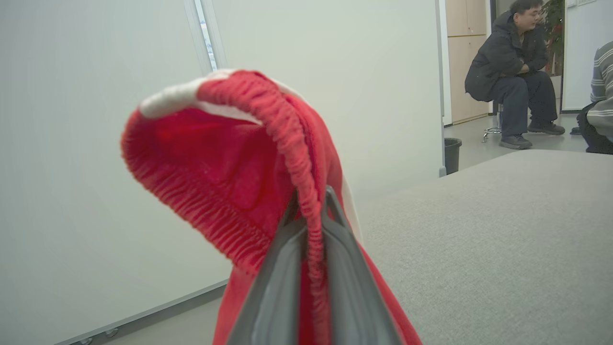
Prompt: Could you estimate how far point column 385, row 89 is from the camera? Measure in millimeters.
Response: The depth is 1022 millimeters.

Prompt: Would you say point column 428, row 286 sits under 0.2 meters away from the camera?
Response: No

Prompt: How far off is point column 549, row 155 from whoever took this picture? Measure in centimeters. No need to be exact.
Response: That's 70 centimeters.

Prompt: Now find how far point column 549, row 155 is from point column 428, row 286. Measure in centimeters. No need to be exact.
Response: approx 72 centimeters

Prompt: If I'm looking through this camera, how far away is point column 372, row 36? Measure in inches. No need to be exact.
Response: About 38 inches.

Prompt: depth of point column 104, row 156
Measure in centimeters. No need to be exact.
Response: The camera is 71 centimeters from point column 104, row 156.

